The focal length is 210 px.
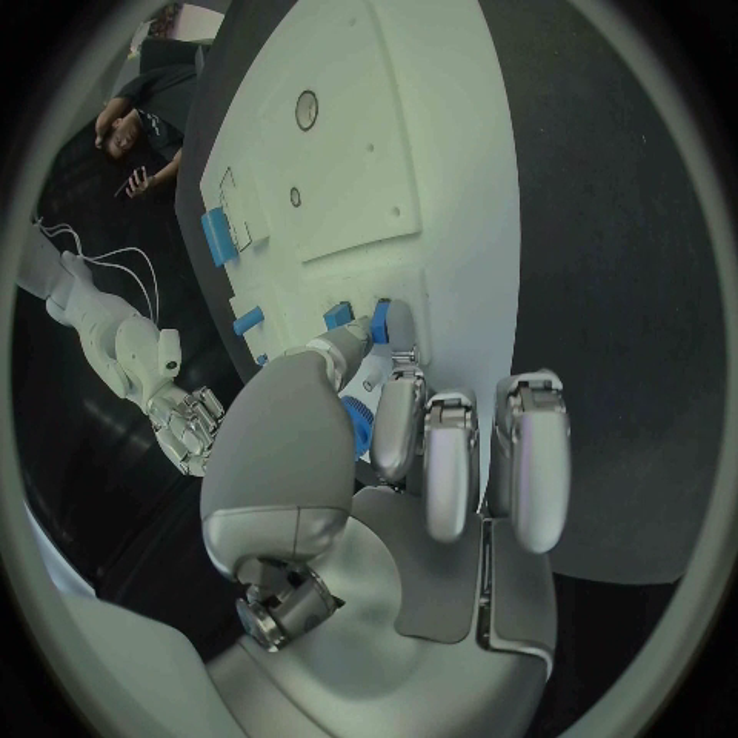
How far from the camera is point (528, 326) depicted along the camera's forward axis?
0.09 m

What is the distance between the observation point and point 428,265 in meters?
0.11

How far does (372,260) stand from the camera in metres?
0.13

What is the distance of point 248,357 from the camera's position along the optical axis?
1.373 feet

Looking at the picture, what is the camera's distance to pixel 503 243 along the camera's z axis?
3.26 inches

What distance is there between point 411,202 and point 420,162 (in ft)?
0.06

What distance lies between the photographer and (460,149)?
0.233 ft

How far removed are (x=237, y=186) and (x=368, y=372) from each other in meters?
0.19

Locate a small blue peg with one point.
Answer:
[375,319]

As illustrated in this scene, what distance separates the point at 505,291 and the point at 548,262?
0.085ft

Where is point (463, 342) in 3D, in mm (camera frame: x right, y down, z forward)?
(55, -14, 121)

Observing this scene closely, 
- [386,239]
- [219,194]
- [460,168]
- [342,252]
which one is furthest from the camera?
[219,194]

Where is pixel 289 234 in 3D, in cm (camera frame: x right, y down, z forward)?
(-6.9, -9.0, 15.0)

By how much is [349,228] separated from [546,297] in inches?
4.56

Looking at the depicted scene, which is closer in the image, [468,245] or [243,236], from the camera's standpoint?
[468,245]

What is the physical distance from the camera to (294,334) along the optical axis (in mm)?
233

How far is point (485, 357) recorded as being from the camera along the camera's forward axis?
0.385 feet

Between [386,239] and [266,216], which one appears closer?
[386,239]
